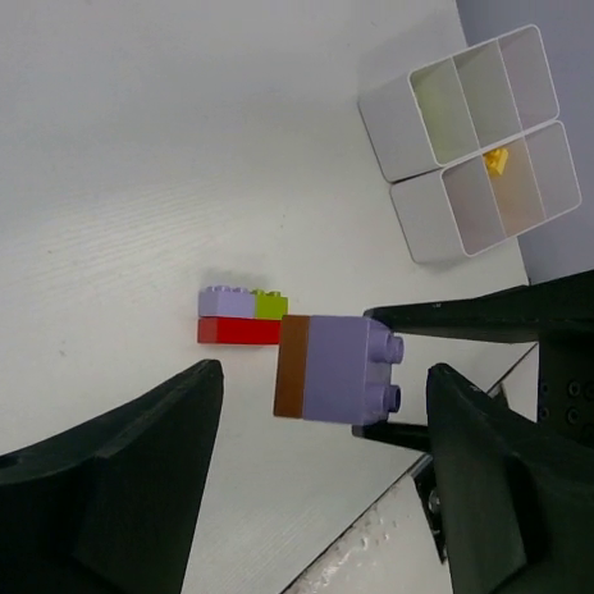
### Seen from the camera, does reaching the yellow lego near (496, 159) from its left put the hand between the lavender lego near (353, 351) and the yellow lego near (496, 159)?
yes

### In the camera's view, which way would the small lime green plastic brick near (272, 306) need to slide to line up with the yellow lego near (496, 159): right or left?
right

